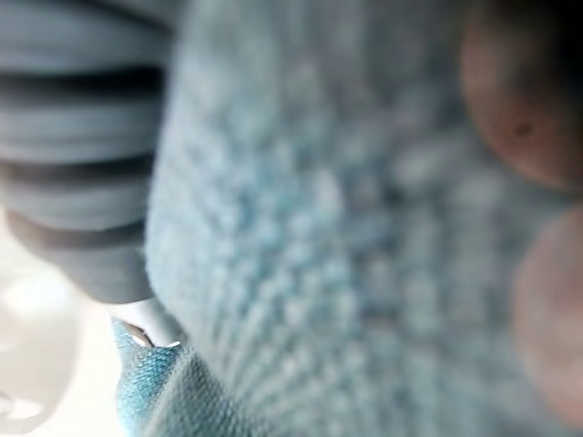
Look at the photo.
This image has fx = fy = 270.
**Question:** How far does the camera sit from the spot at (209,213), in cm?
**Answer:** 6.4 cm

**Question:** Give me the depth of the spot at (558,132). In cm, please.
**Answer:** 6.0 cm

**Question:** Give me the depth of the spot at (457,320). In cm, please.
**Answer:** 7.0 cm

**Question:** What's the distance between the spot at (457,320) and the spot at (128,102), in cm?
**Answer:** 10.0 cm

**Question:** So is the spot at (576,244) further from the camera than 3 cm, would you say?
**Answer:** yes

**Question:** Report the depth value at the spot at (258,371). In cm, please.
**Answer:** 6.9 cm

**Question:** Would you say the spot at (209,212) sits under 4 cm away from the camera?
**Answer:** no

